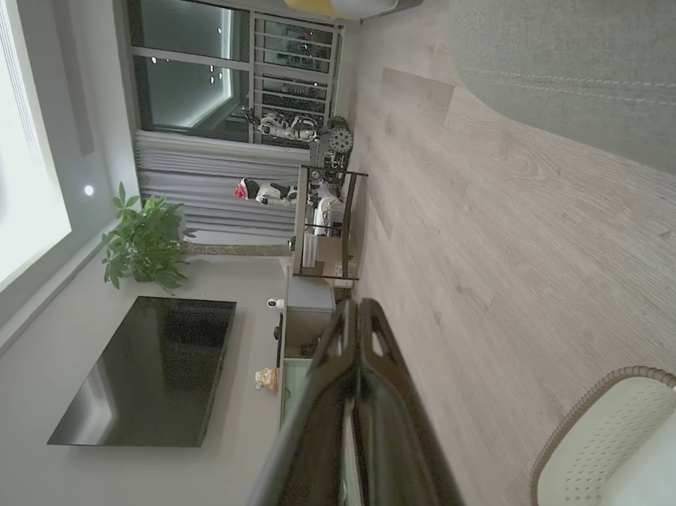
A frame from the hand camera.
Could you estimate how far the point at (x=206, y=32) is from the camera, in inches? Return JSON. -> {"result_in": 138.2}
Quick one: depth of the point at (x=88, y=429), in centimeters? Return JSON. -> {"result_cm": 189.0}
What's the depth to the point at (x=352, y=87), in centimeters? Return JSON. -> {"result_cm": 347.3}
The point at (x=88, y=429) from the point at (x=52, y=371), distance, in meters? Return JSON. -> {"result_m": 0.623}
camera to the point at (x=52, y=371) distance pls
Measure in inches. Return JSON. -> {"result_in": 89.3}
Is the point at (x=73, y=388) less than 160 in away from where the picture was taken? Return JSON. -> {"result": true}
